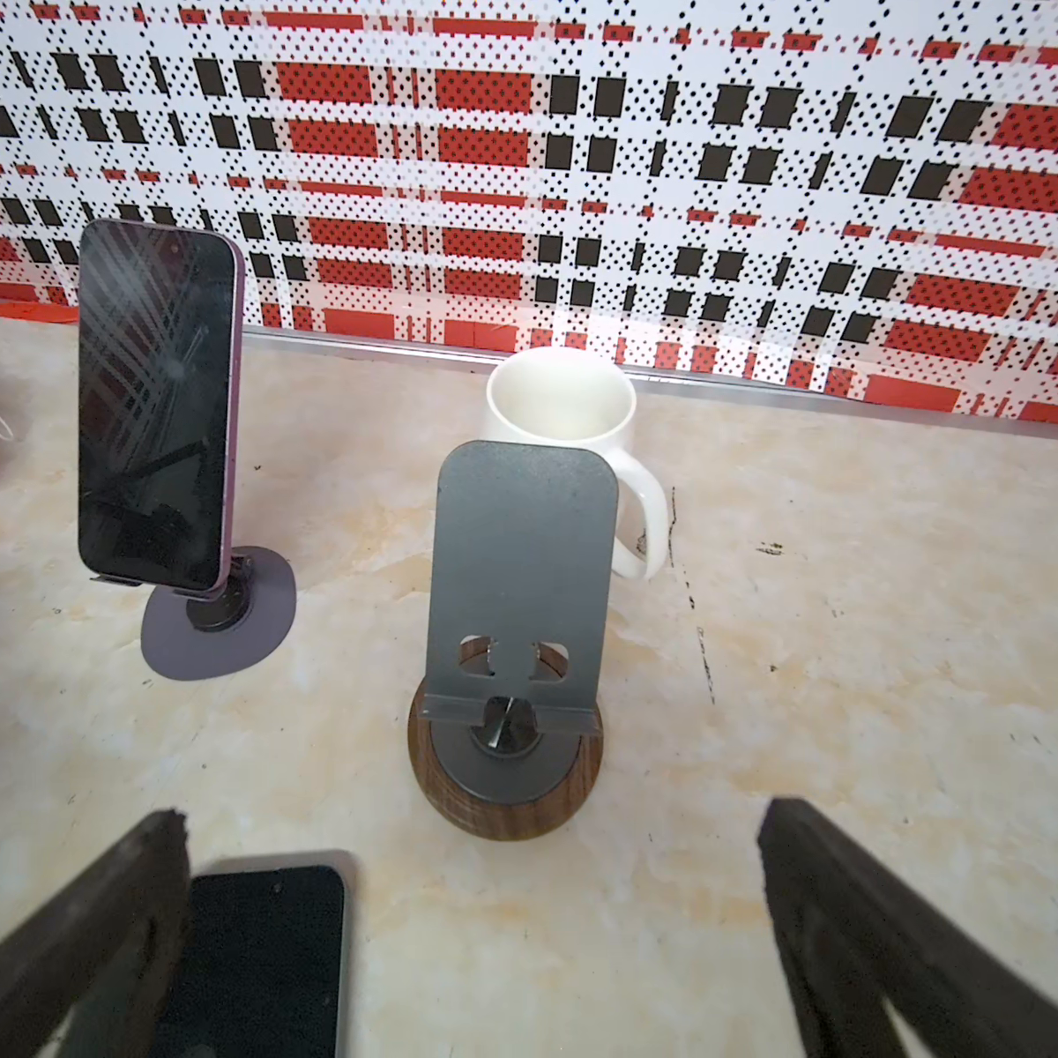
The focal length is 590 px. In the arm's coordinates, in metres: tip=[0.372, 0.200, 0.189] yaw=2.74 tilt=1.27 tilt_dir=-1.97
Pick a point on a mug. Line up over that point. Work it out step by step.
Mug: at (562, 398)
Going straight down, the gripper lands at: (476, 1035)
Error right in the picture ≈ 0.056 m
Error up in the picture ≈ 0.269 m
Picture right, in the arm's axes = (cos(yaw), sin(yaw)) = (cos(2.74), sin(2.74)) = (-0.920, 0.391)
Picture up, in the arm's axes = (-sin(yaw), cos(yaw)) = (-0.391, -0.920)
Move = error right × picture right + error up × picture up = 0.056 × (-0.920, 0.391) + 0.269 × (-0.391, -0.920) = (-0.157, -0.226) m
Target = tip + move = (0.372, 0.200) + (-0.157, -0.226) = (0.215, -0.026) m
Length of the move = √((-0.157)² + (-0.226)²) = 0.275 m
Lined up before moving (within 0.02 m)? 0.275 ≥ 0.02, so no
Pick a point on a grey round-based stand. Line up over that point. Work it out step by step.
Grey round-based stand: at (197, 641)
Going straight down, the gripper lands at: (476, 1035)
Error right in the picture ≈ -0.149 m
Error up in the picture ≈ 0.155 m
Picture right, in the arm's axes = (cos(yaw), sin(yaw)) = (cos(2.74), sin(2.74)) = (-0.920, 0.391)
Picture up, in the arm's axes = (-sin(yaw), cos(yaw)) = (-0.391, -0.920)
Move = error right × picture right + error up × picture up = -0.149 × (-0.920, 0.391) + 0.155 × (-0.391, -0.920) = (0.076, -0.201) m
Target = tip + move = (0.372, 0.200) + (0.076, -0.201) = (0.448, -0.001) m
Length of the move = √(0.076² + (-0.201)²) = 0.215 m
Lined up before moving (within 0.02 m)? 0.215 ≥ 0.02, so no
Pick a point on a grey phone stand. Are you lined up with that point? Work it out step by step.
Grey phone stand: at (549, 556)
Going straight down, the gripper lands at: (476, 1035)
Error right in the picture ≈ 0.031 m
Error up in the picture ≈ 0.117 m
Picture right, in the arm's axes = (cos(yaw), sin(yaw)) = (cos(2.74), sin(2.74)) = (-0.920, 0.391)
Picture up, in the arm's axes = (-sin(yaw), cos(yaw)) = (-0.391, -0.920)
Move = error right × picture right + error up × picture up = 0.031 × (-0.920, 0.391) + 0.117 × (-0.391, -0.920) = (-0.074, -0.096) m
Target = tip + move = (0.372, 0.200) + (-0.074, -0.096) = (0.298, 0.104) m
Length of the move = √((-0.074)² + (-0.096)²) = 0.121 m
Lined up (within 0.02 m)? 0.121 ≥ 0.02, so no
